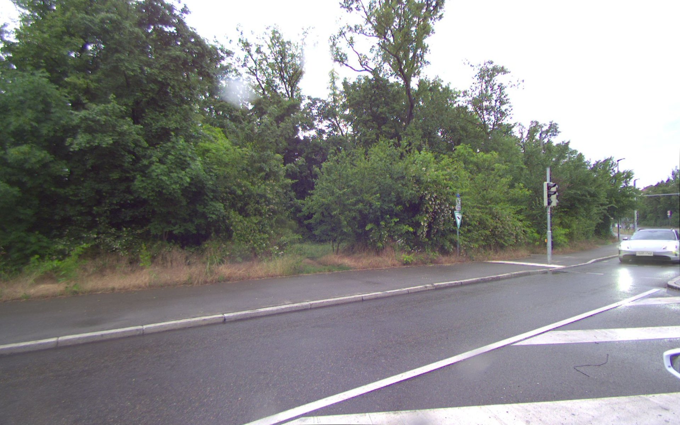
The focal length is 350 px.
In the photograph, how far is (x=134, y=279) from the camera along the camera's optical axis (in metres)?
8.86

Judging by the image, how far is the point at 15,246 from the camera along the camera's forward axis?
30.5 feet

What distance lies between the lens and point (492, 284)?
8820 mm

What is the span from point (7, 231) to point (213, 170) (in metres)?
5.39

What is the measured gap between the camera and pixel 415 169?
14.0 meters

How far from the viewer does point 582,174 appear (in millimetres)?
21712

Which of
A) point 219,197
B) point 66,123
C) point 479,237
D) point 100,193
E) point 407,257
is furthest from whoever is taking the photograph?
point 479,237

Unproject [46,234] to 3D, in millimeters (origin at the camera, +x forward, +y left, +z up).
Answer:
(9937, 8424, -523)

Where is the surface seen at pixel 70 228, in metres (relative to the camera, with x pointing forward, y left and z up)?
(12.04, 9.41, -0.44)

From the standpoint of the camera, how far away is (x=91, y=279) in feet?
27.5

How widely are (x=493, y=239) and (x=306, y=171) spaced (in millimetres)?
17630

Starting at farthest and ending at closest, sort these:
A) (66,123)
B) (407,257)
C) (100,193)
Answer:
(407,257) → (100,193) → (66,123)

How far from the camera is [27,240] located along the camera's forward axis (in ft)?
30.9

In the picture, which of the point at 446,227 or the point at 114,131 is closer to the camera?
the point at 114,131

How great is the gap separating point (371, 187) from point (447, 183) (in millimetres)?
2987

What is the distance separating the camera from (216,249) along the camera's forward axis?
11.4 meters

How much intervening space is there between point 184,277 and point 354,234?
7.63 meters

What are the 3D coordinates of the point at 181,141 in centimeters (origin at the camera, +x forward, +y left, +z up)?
(1043, 482, 211)

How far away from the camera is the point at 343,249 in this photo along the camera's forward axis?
1525cm

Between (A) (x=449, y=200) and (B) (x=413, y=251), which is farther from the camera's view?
(A) (x=449, y=200)

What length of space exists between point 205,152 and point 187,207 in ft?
6.54

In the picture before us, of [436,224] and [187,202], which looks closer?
[187,202]

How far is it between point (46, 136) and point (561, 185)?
76.8 feet
